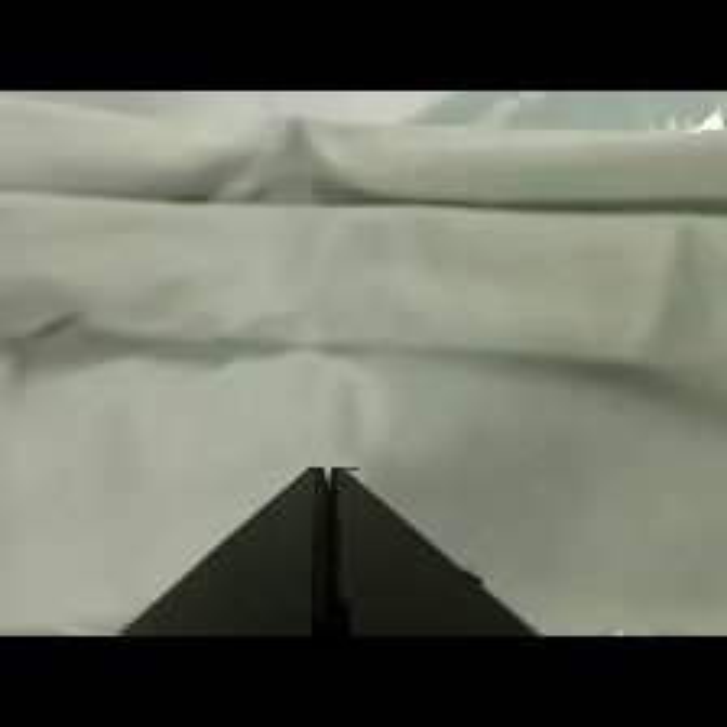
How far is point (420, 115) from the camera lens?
32.2cm

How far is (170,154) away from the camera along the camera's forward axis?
257mm

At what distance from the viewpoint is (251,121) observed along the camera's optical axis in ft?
0.895

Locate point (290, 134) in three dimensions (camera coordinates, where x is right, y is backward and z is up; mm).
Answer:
(-18, -284, 88)

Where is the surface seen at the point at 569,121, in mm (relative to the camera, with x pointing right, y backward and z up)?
(114, -384, 126)

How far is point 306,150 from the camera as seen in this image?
11.42 inches

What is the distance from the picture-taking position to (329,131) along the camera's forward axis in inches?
11.60

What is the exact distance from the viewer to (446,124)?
330 mm

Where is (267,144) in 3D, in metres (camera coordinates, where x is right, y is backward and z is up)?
(-0.025, -0.279, 0.083)

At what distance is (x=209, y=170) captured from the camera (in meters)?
0.267

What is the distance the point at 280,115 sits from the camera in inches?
11.03

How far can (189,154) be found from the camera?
0.261 m
